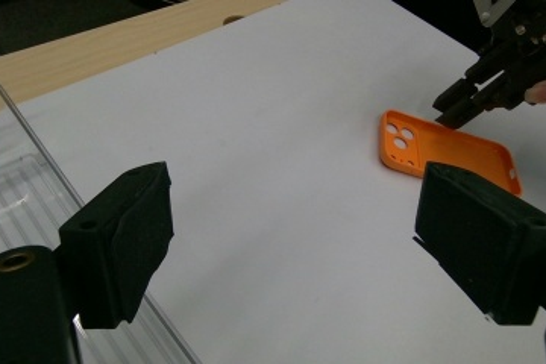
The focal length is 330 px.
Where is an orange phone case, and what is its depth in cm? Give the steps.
Location: (417, 141)
Edges: (379, 134), (517, 180)
Size in the image = √((517 − 379)² + (180 − 134)²) = 145 px
Physical size ≈ 15.8 cm
Depth = focal length × physical size / size in the image = 330 × 15.8 / 145 = 36.0 cm
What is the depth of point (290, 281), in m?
0.25
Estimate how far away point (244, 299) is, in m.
0.23
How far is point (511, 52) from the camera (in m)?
0.30
